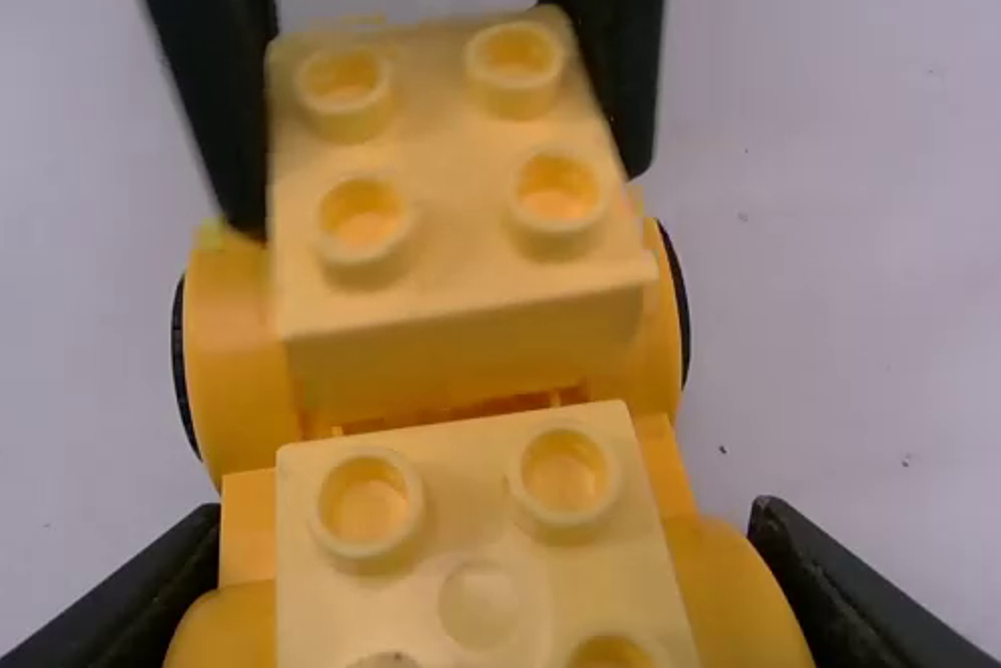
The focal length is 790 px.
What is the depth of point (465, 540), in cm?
6.6
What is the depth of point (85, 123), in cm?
15.2
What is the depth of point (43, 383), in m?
0.120
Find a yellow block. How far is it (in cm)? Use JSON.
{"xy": [475, 572], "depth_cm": 6.4}
